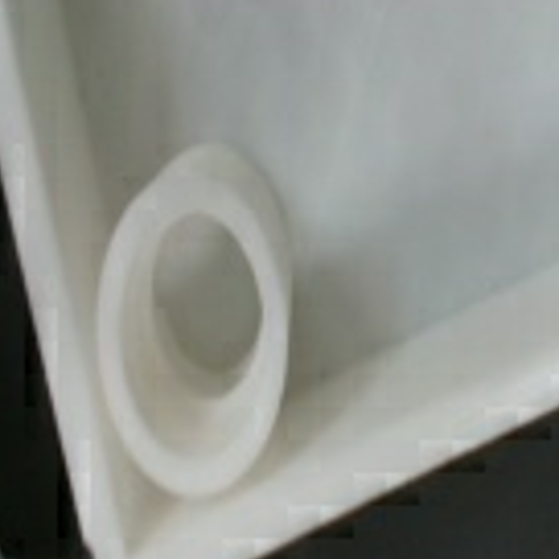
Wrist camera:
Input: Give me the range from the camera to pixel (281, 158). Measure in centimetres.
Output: ~13.9 cm.
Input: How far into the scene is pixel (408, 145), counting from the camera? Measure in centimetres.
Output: ~13.7 cm.
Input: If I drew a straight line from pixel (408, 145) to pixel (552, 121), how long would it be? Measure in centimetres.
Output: ~3.1 cm.
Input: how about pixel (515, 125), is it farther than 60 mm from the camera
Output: Yes.
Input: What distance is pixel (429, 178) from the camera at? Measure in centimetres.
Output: ~13.8 cm.
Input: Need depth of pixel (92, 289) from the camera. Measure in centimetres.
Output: ~13.7 cm.
